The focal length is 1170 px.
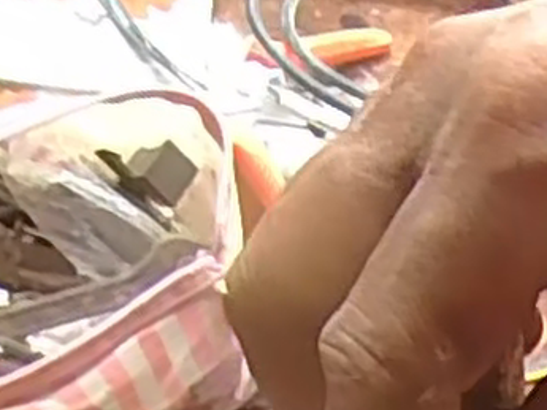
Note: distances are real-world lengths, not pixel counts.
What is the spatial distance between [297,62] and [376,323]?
1.309 ft

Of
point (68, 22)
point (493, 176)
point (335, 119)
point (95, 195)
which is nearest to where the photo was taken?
point (493, 176)

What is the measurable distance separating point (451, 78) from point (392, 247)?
0.099 feet

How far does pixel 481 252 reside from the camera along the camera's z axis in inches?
6.96

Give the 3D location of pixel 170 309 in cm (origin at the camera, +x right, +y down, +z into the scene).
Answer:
(-3.7, 3.8, 42.9)

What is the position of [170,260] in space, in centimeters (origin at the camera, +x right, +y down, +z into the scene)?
(-3.9, 2.1, 45.9)

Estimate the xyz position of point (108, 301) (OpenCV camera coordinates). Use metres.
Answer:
(-0.063, 0.037, 0.461)

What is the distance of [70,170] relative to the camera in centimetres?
47.7

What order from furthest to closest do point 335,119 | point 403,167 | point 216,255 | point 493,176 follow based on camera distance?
point 335,119, point 216,255, point 403,167, point 493,176

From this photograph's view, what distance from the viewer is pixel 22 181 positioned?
0.477 m

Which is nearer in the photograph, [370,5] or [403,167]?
[403,167]

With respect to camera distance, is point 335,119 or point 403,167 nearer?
point 403,167

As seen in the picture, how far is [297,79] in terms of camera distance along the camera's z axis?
56.9 centimetres

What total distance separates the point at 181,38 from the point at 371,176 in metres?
0.417

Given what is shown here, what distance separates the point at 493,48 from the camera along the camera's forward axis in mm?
182

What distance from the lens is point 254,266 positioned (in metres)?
0.208

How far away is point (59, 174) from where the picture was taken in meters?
0.477

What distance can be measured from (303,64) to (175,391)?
0.191 m

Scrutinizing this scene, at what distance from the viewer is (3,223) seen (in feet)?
1.670

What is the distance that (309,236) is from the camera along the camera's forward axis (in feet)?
0.671

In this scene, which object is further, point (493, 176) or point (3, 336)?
point (3, 336)

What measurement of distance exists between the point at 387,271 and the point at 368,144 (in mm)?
27
